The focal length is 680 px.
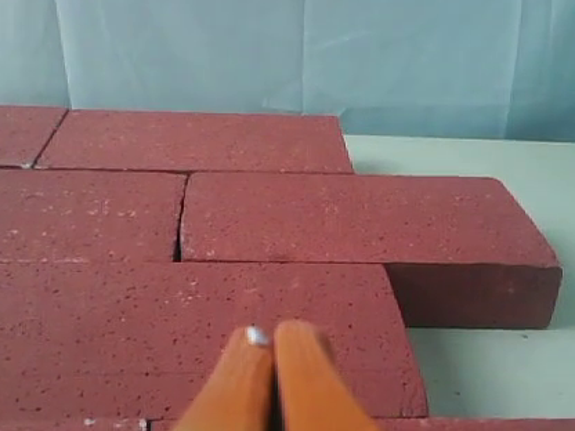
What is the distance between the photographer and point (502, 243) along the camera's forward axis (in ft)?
1.434

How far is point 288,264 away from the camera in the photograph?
40.3cm

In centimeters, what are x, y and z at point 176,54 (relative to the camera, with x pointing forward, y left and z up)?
(70.4, 11.6, 16.8)

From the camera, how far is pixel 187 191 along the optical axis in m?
0.474

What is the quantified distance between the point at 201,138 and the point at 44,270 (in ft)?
0.659

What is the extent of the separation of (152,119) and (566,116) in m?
0.458

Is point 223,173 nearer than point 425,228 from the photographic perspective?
No

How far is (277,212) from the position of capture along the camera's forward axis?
1.496ft

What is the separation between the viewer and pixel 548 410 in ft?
1.263

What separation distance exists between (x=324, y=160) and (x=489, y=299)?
0.169m

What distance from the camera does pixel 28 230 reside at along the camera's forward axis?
0.422m

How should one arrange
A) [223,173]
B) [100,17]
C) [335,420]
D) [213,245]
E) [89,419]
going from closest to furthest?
[335,420] < [89,419] < [213,245] < [223,173] < [100,17]

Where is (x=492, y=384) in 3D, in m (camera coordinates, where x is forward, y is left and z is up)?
(0.399, -0.118, -0.097)

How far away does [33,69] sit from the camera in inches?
27.98

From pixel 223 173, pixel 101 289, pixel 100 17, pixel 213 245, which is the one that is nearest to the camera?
pixel 101 289

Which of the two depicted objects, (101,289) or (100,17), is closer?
(101,289)

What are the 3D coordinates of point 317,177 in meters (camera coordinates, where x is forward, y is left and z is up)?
(0.502, -0.022, 0.028)

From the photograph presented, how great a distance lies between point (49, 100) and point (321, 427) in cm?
71.0

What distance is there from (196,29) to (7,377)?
462mm

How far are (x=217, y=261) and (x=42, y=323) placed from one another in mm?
104

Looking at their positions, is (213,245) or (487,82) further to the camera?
(487,82)

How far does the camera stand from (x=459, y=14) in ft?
2.270

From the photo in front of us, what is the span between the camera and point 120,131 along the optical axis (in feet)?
1.811
